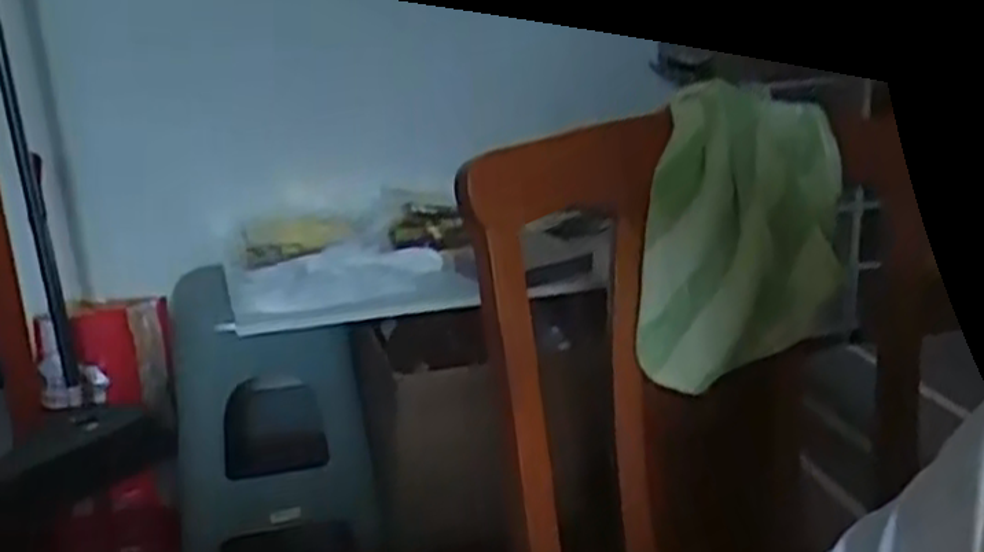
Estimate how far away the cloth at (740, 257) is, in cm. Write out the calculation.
Endpoints: (730, 83), (695, 396)
True span ~ 29.6 cm
Span in the image = sqrt((730 - 695)**2 + (396 - 83)**2) = 315 px
Focal length ~ 990 px
Distance = focal length * true span / span in the image = 990 * 29.6 / 315 = 93.0 cm
